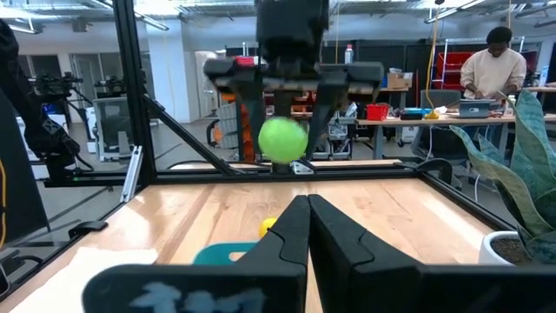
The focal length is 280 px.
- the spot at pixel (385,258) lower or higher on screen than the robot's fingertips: lower
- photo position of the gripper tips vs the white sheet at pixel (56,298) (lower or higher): higher
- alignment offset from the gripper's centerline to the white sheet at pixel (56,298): left by 276 millimeters / down by 219 millimeters
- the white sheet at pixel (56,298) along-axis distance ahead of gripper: 156 millimeters
